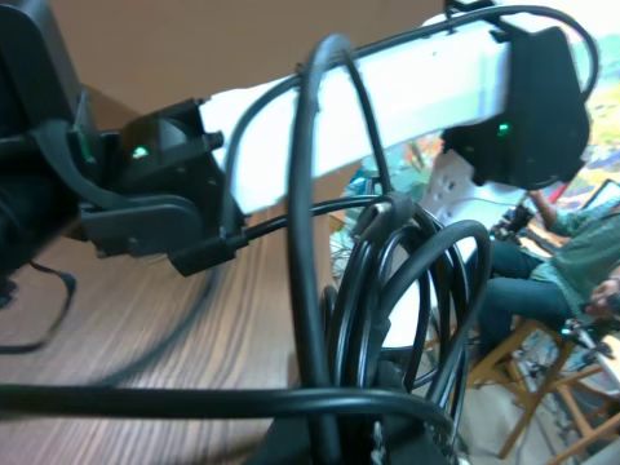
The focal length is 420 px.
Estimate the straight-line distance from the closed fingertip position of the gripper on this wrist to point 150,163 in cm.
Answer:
17.1

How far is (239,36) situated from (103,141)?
592 mm

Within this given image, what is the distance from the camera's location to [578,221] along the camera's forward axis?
1.838 m

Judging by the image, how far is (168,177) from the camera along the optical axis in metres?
0.221

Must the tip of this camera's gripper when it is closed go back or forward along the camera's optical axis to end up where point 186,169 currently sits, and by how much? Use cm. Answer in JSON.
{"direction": "forward", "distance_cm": 12.5}

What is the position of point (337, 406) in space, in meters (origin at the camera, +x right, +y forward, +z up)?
(0.005, 0.071, -0.029)

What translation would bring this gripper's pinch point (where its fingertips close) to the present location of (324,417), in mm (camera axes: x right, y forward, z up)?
(-6, -24, 2)

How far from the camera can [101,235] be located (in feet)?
0.720

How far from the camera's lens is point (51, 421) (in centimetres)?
36.3

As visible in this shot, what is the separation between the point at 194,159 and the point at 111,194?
1.72 inches

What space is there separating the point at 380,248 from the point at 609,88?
338.1 centimetres

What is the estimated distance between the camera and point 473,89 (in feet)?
0.788

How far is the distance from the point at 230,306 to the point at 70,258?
19.5cm

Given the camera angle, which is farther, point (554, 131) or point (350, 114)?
point (554, 131)

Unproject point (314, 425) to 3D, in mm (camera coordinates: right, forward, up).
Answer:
(1, 70, -32)

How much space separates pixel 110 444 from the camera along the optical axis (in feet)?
1.217

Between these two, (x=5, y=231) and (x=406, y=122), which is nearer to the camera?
(x=5, y=231)

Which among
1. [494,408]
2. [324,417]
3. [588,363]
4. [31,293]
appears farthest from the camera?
[494,408]

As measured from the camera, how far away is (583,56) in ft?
0.908

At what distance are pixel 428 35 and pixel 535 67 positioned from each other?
0.213 feet

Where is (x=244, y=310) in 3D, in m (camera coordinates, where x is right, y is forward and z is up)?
(-0.088, 0.587, -0.108)

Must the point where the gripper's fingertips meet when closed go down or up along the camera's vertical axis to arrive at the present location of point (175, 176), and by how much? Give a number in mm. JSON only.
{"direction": "up", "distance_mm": 63}

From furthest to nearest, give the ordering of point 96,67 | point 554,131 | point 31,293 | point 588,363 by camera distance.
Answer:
1. point 588,363
2. point 96,67
3. point 31,293
4. point 554,131

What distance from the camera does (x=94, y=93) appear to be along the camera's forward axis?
828 mm

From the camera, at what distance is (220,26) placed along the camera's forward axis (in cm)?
76.0

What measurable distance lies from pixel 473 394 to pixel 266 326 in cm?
203.9

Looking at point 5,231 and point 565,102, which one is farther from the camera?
point 565,102
